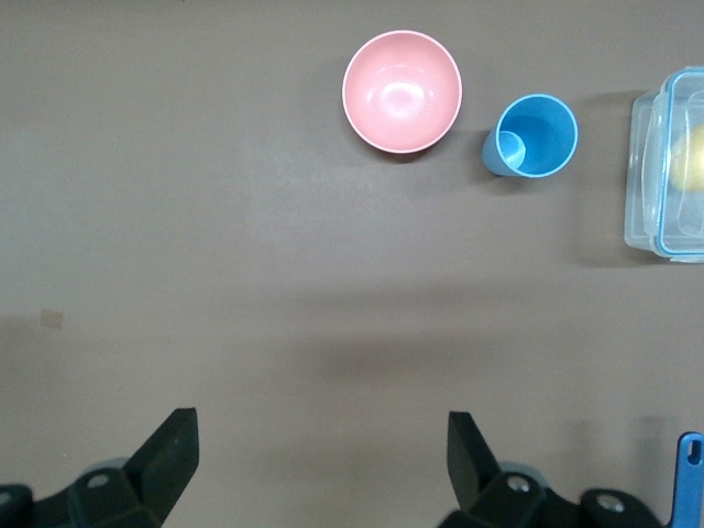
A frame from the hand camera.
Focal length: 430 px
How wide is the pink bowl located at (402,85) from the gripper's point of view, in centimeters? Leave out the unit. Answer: 13.7
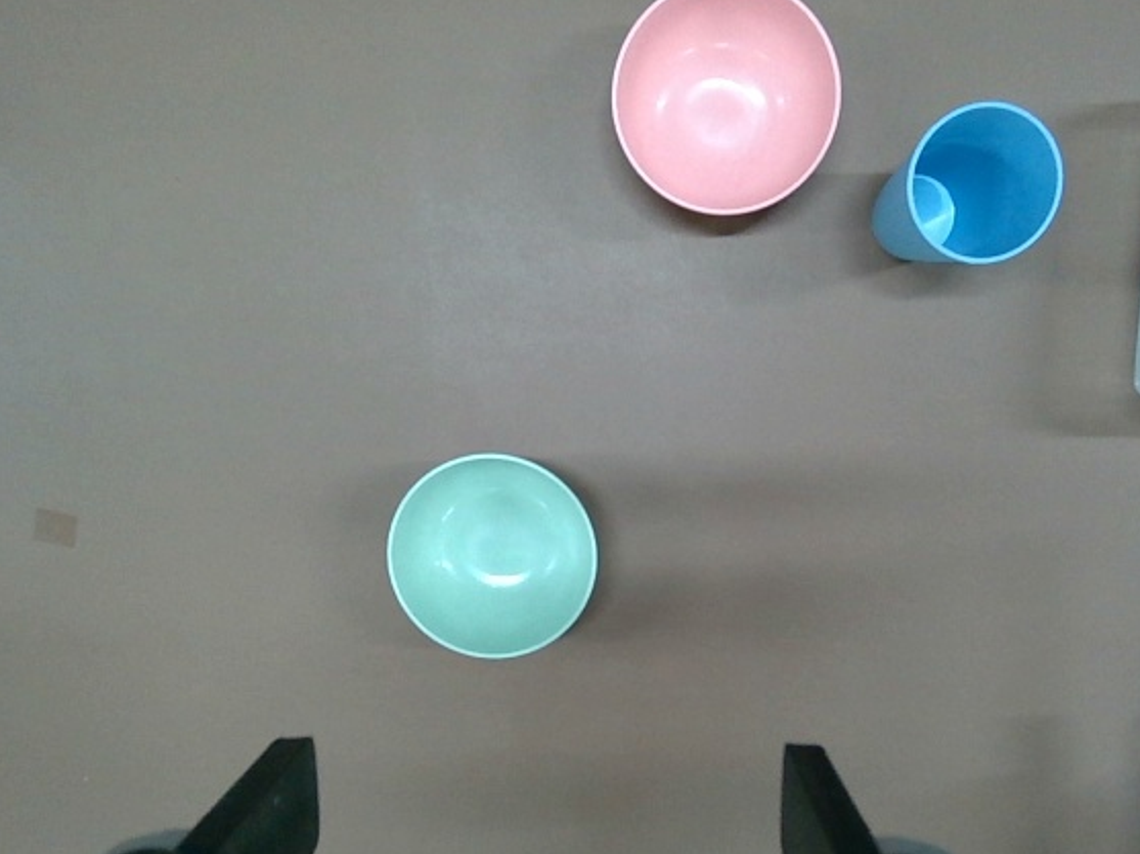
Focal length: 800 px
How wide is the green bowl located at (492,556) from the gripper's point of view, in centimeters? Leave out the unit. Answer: 13.6
